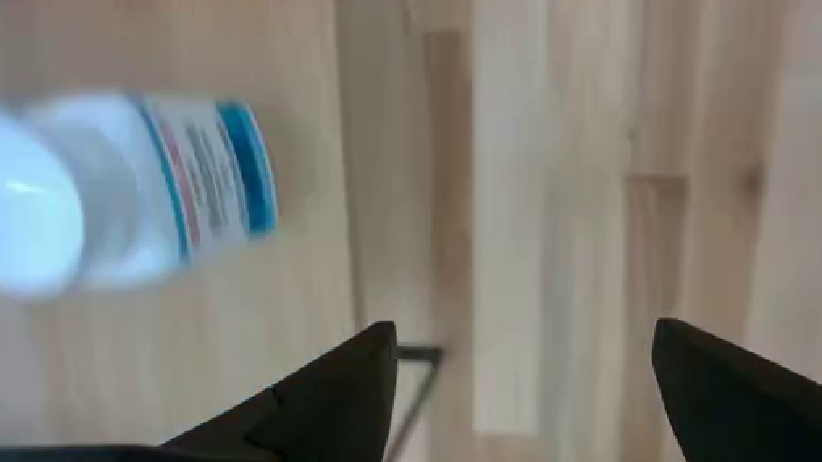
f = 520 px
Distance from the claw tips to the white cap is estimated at 0.121m.
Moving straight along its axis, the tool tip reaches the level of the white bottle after 0.025m.
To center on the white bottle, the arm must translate left.
